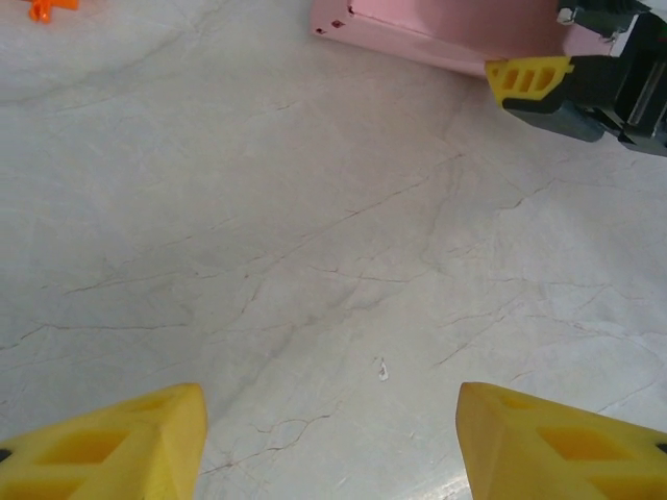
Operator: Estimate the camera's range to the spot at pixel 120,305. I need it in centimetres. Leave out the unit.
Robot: 19.2
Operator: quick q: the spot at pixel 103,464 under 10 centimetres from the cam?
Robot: Yep.
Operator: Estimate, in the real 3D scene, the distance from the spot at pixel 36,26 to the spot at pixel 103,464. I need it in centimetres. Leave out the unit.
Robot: 25.7
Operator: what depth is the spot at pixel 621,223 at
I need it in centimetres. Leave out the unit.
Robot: 31.5
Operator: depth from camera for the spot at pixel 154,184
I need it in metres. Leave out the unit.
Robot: 0.215
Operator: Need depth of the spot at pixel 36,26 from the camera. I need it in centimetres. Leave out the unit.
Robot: 22.3
